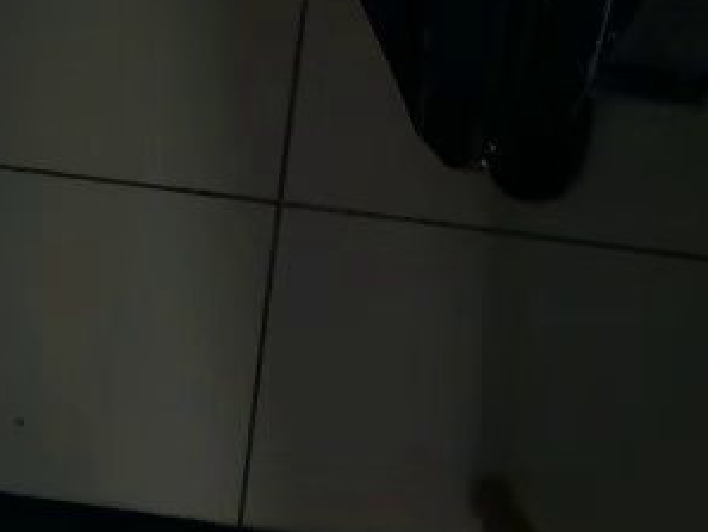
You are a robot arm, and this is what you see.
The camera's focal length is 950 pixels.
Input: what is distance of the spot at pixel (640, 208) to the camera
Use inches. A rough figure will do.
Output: ~26 inches.
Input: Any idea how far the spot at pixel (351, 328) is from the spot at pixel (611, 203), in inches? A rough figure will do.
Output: ~8 inches.
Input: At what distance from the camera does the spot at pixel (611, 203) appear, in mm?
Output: ~670 millimetres.
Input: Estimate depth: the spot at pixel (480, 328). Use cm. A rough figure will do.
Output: ~69 centimetres.
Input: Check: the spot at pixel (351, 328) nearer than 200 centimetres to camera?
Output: Yes.
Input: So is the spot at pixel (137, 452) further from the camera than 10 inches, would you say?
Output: Yes.
